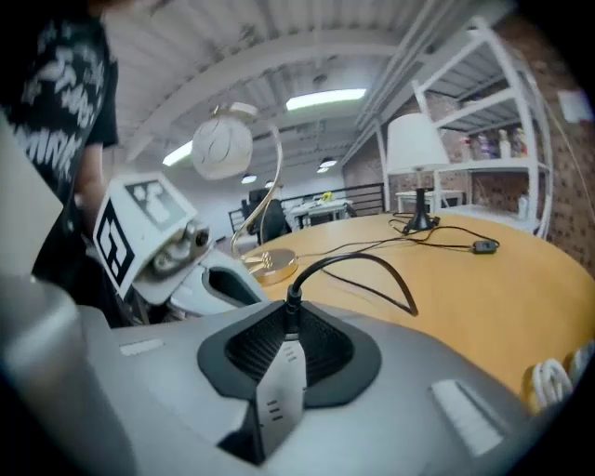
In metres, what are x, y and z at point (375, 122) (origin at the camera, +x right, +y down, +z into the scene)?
(1.632, -2.355, 2.262)

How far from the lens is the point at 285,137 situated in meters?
3.22

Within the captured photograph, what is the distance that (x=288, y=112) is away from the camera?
2290 millimetres

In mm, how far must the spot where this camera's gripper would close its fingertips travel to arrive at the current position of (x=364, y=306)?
123

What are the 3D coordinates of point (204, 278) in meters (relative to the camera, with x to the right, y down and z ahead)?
(-0.090, 0.043, 0.117)

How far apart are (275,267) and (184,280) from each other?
0.20 m

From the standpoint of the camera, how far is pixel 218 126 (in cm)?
19.3

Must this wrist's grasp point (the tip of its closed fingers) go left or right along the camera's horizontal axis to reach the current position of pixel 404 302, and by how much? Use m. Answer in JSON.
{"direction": "right", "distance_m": 0.151}

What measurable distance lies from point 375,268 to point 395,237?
0.607 ft

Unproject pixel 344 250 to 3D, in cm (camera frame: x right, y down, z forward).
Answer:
(12.3, 4.5, 35.7)

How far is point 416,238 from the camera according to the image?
1.060ft

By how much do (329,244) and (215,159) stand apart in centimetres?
36.4

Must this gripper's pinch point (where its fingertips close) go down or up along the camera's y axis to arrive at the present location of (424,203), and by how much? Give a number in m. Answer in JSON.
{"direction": "up", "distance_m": 0.151}

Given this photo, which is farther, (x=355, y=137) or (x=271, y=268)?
(x=355, y=137)

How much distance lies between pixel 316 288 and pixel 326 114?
3309 mm

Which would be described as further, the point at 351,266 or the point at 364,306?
the point at 351,266

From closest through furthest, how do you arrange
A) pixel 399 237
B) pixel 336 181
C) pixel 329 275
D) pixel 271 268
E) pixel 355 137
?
pixel 329 275 → pixel 271 268 → pixel 399 237 → pixel 355 137 → pixel 336 181

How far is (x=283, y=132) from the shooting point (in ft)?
9.71

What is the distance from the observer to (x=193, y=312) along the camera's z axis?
0.292ft

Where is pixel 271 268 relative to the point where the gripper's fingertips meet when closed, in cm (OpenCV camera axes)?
(-5.1, 2.2, 19.0)

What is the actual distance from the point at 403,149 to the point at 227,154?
0.44 meters

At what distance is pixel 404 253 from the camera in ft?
0.89

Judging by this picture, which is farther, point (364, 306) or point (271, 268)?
point (271, 268)

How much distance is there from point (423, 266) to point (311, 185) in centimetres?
467.3

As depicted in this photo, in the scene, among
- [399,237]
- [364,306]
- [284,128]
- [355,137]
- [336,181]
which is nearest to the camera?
[364,306]

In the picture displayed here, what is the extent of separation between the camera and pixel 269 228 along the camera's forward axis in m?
1.70

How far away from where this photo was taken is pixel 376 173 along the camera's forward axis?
3008mm
